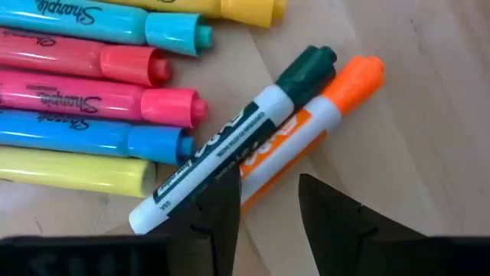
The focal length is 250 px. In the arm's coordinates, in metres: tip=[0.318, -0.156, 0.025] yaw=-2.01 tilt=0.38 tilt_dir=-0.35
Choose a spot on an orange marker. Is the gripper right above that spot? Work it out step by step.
Orange marker: pixel (307, 138)
Where the gripper would land: (269, 183)
Error right in the image: about 0.017 m
Error up in the image: about 0.020 m
Image right, in the arm's axes = (cos(yaw), sin(yaw)) = (cos(-2.01), sin(-2.01)) = (-0.425, -0.905)
Image up, in the arm's axes = (-sin(yaw), cos(yaw)) = (0.905, -0.425)
Move = error right * image right + error up * image up = 0.017 * (-0.425, -0.905) + 0.020 * (0.905, -0.425) = (0.011, -0.024) m
New position = tip + move = (0.318, -0.156) + (0.011, -0.024) = (0.329, -0.180) m
Distance to move = sqrt(0.011^2 + (-0.024)^2) = 0.026 m
Lined up (within 0.02 m)? 0.026 >= 0.02, so no
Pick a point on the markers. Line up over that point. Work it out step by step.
Markers: pixel (91, 100)
Where the gripper would land: (269, 183)
Error right in the image: about -0.081 m
Error up in the image: about 0.037 m
Image right, in the arm's axes = (cos(yaw), sin(yaw)) = (cos(-2.01), sin(-2.01)) = (-0.425, -0.905)
Image up, in the arm's axes = (-sin(yaw), cos(yaw)) = (0.905, -0.425)
Move = error right * image right + error up * image up = -0.081 * (-0.425, -0.905) + 0.037 * (0.905, -0.425) = (0.068, 0.058) m
New position = tip + move = (0.318, -0.156) + (0.068, 0.058) = (0.386, -0.098) m
Distance to move = sqrt(0.068^2 + 0.058^2) = 0.089 m
Lined up before the move (within 0.02 m)? 0.089 >= 0.02, so no
